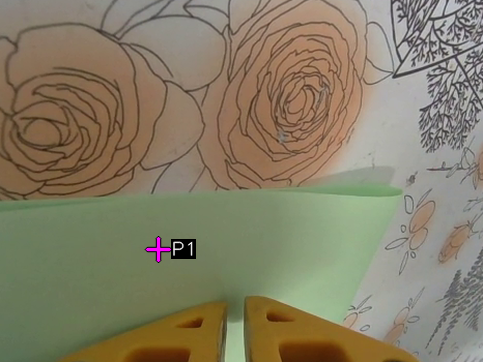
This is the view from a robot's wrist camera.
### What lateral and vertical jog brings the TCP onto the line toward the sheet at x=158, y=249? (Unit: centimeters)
left by 1.4 cm / up by 2.7 cm

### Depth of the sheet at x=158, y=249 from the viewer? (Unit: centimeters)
around 7.3 cm

